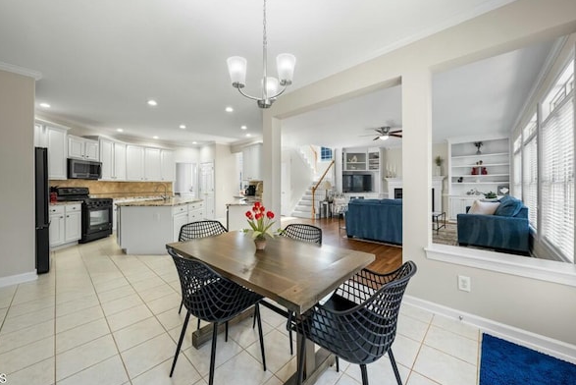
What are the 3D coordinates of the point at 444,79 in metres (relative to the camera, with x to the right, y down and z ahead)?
(2.08, -1.52, 3.19)

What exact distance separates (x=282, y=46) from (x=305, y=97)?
34.8 inches

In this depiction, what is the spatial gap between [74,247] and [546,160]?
301 inches

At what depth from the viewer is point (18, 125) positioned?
291 centimetres

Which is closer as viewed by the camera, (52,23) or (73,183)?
(52,23)

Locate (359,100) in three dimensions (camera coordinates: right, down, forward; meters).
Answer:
(1.21, -1.56, 4.04)

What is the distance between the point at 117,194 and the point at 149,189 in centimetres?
93

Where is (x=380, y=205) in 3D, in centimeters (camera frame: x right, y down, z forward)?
(184, 26, 482)

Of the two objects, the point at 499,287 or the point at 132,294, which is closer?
the point at 499,287

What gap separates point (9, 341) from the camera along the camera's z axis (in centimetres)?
188

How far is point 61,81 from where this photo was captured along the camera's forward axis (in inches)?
127

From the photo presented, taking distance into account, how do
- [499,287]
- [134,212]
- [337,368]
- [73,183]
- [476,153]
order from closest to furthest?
1. [337,368]
2. [499,287]
3. [134,212]
4. [73,183]
5. [476,153]

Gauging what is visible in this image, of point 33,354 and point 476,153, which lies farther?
point 476,153

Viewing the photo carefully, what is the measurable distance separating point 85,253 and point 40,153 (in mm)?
1898

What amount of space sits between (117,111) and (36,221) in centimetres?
238

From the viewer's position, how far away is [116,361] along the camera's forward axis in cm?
168

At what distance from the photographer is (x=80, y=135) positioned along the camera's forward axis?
544 centimetres

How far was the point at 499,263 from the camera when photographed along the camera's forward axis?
189 centimetres

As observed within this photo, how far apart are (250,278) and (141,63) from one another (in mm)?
2854

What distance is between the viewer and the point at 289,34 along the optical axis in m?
2.21

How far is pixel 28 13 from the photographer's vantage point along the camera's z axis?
1.94m

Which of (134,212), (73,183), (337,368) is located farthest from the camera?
(73,183)

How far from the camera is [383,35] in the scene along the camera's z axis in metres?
2.23
